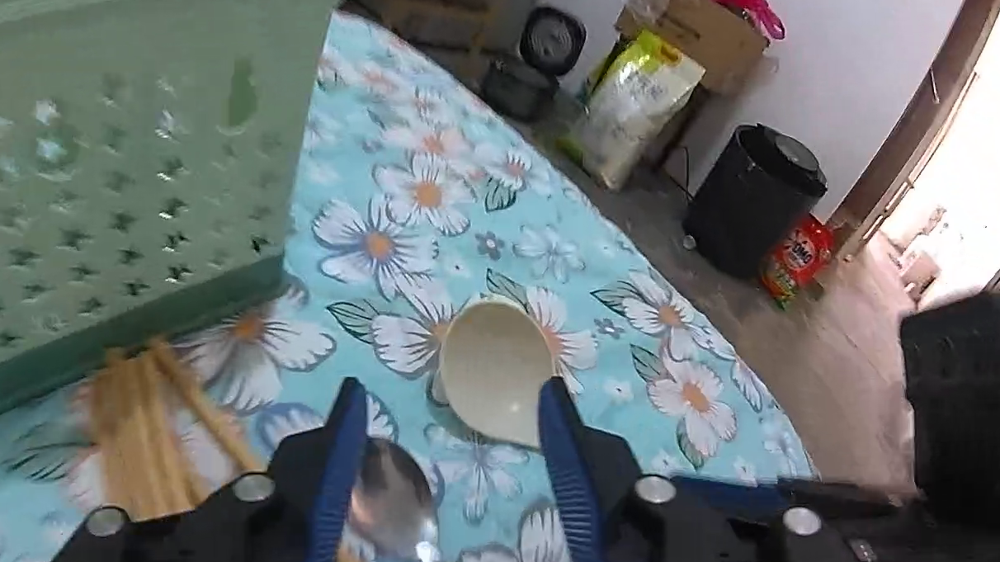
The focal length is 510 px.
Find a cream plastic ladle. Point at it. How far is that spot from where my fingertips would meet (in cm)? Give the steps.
Where the fingertips would meet: at (444, 407), depth ≈ 13.1 cm
Cream plastic ladle: at (495, 375), depth ≈ 21.4 cm
Ahead = object depth - fingertip depth = 21.4 - 13.1 = 8.3 cm
Right of the fingertips ≈ 2.1 cm
Down from the fingertips ≈ 0.8 cm
Total distance = √(ahead² + right² + down²) = √(8.3² + 2.1² + 0.8²) = 8.6 cm
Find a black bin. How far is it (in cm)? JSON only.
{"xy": [754, 199], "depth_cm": 138.0}
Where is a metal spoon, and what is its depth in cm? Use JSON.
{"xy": [392, 501], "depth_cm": 16.8}
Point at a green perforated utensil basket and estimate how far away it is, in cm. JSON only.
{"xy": [57, 202], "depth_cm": 11.3}
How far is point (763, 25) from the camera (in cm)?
137.0
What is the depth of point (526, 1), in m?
2.14
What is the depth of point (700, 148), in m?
1.84
